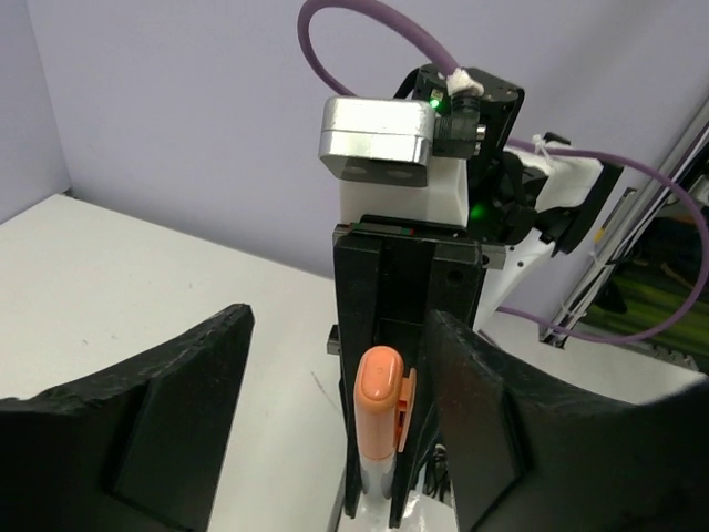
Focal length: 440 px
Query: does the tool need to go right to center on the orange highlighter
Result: Yes.
